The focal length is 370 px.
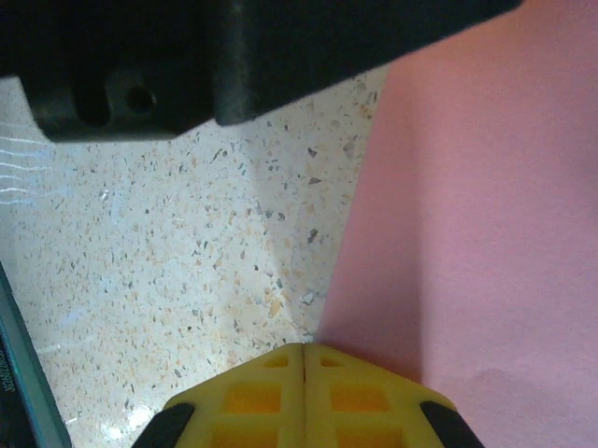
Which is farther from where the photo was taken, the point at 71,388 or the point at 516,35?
the point at 71,388

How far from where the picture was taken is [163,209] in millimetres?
144

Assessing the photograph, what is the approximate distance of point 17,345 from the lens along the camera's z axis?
0.271 m

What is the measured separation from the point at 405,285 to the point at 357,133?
0.038 meters

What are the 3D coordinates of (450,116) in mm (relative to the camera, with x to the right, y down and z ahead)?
(30, -23, 74)

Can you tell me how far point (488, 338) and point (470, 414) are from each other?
1.6 cm

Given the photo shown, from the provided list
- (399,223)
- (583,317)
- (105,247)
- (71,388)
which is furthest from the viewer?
(71,388)

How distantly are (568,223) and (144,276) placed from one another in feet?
0.478

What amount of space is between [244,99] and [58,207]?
231 mm

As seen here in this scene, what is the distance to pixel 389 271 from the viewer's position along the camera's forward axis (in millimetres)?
83

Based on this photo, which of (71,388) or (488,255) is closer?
(488,255)

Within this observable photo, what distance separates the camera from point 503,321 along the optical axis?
0.068 m

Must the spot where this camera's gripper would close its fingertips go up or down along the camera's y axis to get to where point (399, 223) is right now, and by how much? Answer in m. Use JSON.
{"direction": "up", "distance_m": 0.036}

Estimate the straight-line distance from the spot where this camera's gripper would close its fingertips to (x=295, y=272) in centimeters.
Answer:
2.4

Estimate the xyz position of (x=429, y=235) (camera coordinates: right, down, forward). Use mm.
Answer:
(27, 2, 77)

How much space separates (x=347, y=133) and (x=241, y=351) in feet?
0.240

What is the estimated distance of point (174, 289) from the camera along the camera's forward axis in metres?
0.139

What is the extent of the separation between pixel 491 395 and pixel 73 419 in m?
0.226

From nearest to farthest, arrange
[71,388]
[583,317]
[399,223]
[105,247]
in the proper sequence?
[583,317] < [399,223] < [105,247] < [71,388]

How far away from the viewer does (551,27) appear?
0.207 feet

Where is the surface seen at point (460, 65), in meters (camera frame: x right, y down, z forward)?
(0.032, -0.033, 0.073)

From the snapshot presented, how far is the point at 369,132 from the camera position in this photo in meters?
0.086

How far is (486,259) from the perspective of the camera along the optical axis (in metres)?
0.070

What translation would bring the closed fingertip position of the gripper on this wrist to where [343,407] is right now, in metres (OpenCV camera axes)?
(0.007, 0.001, -0.020)

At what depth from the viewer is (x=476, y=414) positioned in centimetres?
7.1

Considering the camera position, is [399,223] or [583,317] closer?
[583,317]

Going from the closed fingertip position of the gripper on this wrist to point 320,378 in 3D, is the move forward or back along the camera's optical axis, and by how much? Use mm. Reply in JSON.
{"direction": "back", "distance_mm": 21}
